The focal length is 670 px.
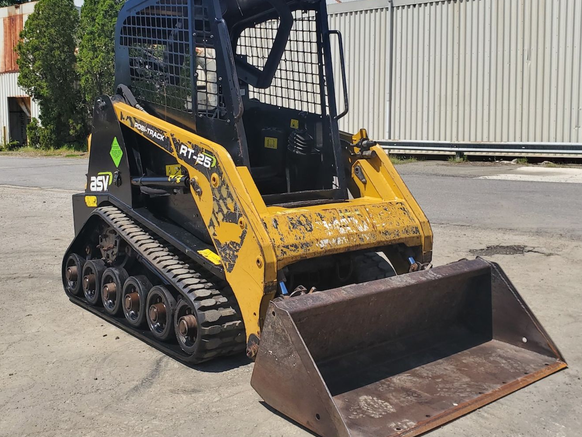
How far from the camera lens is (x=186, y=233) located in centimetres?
500

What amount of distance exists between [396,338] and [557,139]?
48.0ft

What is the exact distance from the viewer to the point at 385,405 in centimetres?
376

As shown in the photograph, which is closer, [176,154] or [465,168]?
[176,154]

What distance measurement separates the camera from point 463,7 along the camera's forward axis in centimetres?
1863

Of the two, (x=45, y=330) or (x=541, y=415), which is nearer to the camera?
(x=541, y=415)

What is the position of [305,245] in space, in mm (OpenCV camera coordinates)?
(91, 163, 4165)

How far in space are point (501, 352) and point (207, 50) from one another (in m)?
2.88

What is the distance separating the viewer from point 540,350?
4.46m

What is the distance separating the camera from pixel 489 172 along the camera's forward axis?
51.8 ft

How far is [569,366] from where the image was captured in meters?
4.49

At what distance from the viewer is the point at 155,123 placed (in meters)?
5.00

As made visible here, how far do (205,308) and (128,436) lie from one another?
96 centimetres

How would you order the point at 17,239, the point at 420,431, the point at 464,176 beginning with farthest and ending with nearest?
the point at 464,176
the point at 17,239
the point at 420,431

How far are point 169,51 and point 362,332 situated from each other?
2552 millimetres

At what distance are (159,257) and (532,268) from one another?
13.5 feet

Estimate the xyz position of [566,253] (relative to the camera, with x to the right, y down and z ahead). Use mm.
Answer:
(3081, 390, 7619)

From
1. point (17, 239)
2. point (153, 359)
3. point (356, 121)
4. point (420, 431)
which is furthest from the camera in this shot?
point (356, 121)

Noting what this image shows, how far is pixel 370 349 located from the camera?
14.0 ft

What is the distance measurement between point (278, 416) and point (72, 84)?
2779cm

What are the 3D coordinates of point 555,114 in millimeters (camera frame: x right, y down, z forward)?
(6818, -2672, 17385)

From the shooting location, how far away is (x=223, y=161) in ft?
14.1
